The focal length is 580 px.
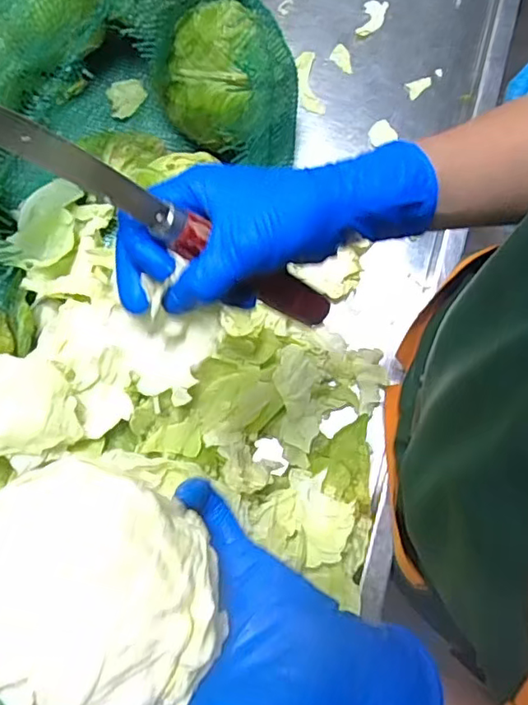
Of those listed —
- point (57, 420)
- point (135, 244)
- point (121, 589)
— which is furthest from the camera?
point (57, 420)

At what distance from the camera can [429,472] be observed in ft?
1.06

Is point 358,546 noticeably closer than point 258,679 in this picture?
No

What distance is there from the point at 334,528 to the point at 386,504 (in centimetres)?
5.2

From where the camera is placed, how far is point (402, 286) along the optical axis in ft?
1.91

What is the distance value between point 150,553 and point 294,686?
0.09 metres

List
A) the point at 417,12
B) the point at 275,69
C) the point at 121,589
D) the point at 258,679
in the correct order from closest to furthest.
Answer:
the point at 121,589 < the point at 258,679 < the point at 275,69 < the point at 417,12

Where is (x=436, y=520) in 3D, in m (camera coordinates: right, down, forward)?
(0.089, 0.084, 0.310)

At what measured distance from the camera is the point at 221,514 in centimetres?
29.2

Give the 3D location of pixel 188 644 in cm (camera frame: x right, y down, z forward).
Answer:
(-2.8, 10.6, 23.0)

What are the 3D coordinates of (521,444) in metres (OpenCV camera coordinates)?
(0.110, 0.038, 0.252)

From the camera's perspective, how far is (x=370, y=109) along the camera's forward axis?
614mm

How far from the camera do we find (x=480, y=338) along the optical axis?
0.30 metres

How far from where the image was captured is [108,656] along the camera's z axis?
8.49 inches

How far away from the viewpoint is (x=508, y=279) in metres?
0.29

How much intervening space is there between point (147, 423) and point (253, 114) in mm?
292

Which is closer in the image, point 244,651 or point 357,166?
point 244,651

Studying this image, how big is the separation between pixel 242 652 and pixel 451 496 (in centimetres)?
12.3

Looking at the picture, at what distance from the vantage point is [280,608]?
26.6 centimetres

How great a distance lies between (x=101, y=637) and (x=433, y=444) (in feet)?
0.62

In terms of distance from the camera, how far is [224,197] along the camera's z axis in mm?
269

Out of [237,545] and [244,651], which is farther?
[237,545]

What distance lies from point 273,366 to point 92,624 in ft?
1.12
